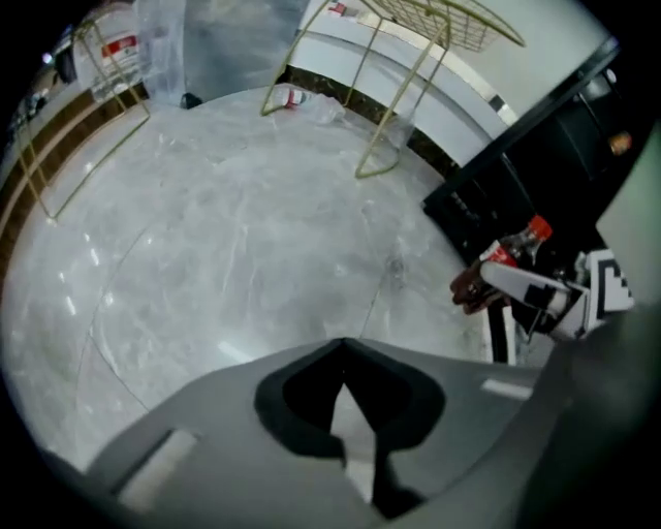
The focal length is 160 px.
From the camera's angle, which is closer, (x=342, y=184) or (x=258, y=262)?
(x=258, y=262)

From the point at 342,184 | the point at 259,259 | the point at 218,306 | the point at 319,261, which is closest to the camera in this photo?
the point at 218,306

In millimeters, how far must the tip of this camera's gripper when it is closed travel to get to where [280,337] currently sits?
129

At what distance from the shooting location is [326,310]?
23.1cm

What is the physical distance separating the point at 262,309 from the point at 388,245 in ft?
0.874

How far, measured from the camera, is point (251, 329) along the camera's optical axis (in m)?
0.185

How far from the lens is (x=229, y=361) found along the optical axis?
16.0cm

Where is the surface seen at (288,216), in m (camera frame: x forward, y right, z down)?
(0.261, -0.084, -0.082)

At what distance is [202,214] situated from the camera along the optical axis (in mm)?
207

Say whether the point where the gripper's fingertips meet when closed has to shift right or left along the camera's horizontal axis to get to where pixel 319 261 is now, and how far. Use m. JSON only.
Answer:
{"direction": "left", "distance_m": 0.036}

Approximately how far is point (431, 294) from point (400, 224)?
182 millimetres

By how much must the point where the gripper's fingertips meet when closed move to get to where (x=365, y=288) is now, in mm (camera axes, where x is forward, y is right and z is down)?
(156, 42, -8)

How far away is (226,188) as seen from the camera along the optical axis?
0.775 ft

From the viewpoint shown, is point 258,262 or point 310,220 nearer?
point 258,262

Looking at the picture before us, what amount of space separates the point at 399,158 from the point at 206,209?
622mm

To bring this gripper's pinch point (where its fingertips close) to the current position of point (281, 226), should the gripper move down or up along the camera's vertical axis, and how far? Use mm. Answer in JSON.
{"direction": "up", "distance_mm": 114}

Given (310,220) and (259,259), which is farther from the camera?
(310,220)

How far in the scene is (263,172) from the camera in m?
0.275

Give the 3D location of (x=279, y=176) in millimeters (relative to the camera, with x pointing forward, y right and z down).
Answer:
(285, -117, -178)

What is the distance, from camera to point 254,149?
28.8 centimetres

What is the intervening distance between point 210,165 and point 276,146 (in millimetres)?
160

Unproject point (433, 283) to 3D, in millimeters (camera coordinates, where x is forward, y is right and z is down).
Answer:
(336, 230, 50)

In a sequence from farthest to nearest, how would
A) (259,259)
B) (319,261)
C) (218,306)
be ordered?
(319,261) > (259,259) > (218,306)

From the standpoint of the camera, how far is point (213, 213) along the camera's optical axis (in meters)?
0.214

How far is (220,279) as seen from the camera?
190 millimetres

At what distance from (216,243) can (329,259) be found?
0.184 m

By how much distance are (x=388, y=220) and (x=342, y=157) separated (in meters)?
0.218
